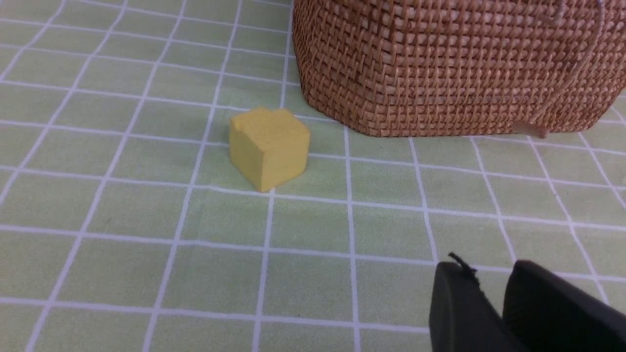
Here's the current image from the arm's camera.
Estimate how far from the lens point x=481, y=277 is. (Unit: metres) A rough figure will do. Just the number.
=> 0.26
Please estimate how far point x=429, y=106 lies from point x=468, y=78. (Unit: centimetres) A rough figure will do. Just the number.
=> 3
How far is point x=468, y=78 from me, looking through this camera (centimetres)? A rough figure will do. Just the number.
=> 30
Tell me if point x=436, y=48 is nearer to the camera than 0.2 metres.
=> No.
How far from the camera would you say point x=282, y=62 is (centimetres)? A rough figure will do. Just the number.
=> 38
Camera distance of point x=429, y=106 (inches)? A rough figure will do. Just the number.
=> 12
